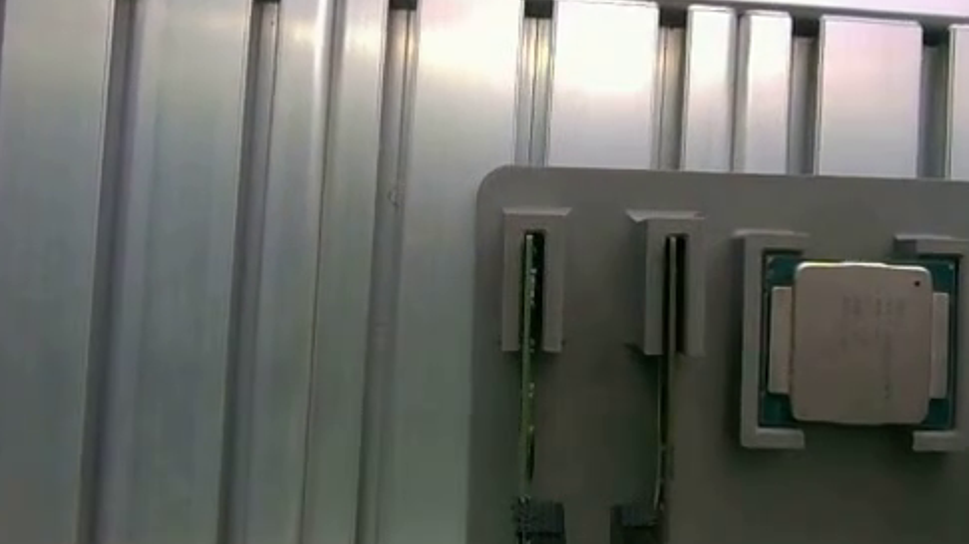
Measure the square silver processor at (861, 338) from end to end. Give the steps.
Actual size ≈ 4.3 cm
Edges: (861, 264), (861, 425)
Size in the image = 425 - 264 = 161 px
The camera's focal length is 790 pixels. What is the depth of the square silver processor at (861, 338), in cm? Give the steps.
Depth = focal length × actual size / size in the image = 790 × 4.3 / 161 = 21.1 cm
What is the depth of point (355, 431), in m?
0.225
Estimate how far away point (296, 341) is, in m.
0.226
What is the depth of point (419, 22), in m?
0.230
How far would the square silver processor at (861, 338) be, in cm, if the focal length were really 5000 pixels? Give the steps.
Depth = focal length × actual size / size in the image = 5000 × 4.3 / 161 = 133.5 cm
